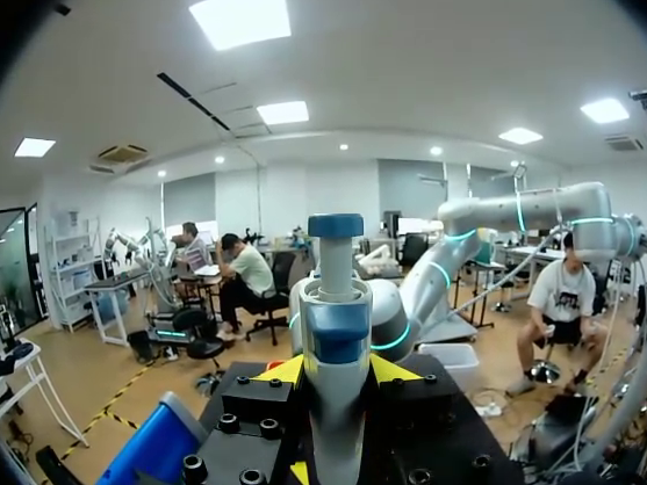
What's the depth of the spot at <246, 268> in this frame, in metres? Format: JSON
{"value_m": 2.35}

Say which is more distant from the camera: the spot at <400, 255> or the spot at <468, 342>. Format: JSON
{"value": "spot at <400, 255>"}

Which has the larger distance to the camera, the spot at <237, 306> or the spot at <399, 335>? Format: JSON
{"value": "spot at <237, 306>"}

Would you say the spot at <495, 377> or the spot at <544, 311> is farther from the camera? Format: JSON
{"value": "spot at <495, 377>"}

